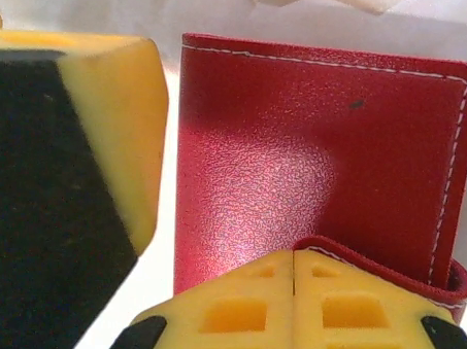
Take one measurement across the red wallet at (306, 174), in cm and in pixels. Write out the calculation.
True span ≈ 7.0 cm
Edge pixels: (178, 163), (464, 189)
Apparent span = √((464 - 178)² + (189 - 163)²) = 287 px
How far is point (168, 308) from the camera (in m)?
0.07
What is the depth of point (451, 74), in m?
0.08
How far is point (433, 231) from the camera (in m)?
0.08
